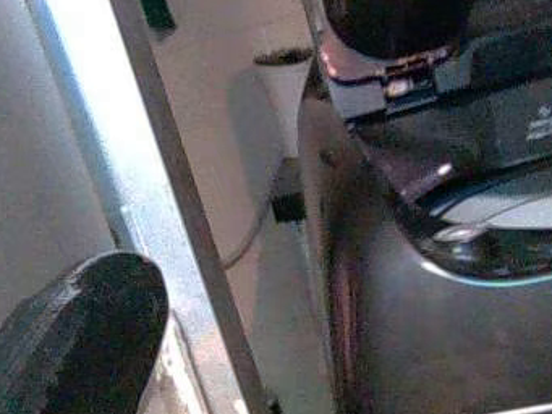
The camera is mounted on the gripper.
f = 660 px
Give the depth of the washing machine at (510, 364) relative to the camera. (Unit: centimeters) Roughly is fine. 23
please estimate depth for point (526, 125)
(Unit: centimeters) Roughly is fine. 56
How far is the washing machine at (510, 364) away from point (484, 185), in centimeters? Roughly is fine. 36
